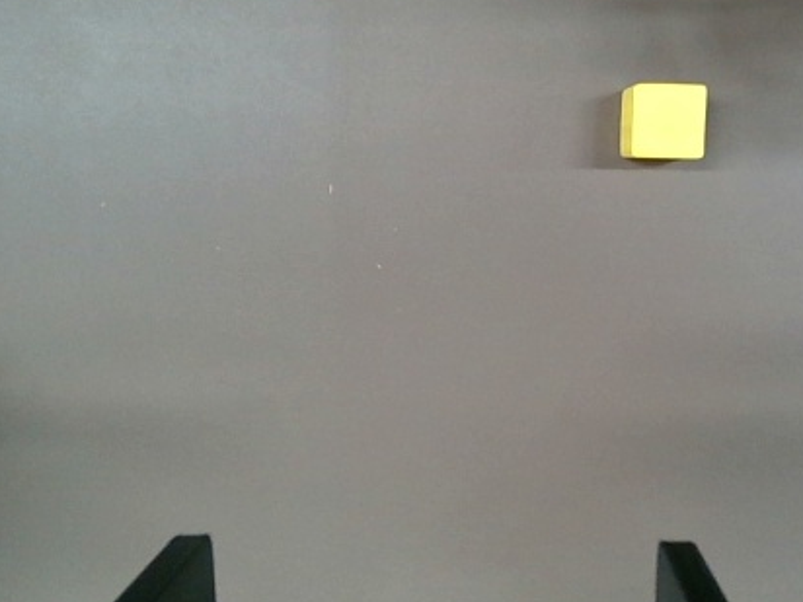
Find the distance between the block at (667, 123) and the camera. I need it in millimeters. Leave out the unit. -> 508
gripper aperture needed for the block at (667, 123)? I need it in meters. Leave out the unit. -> 0.059
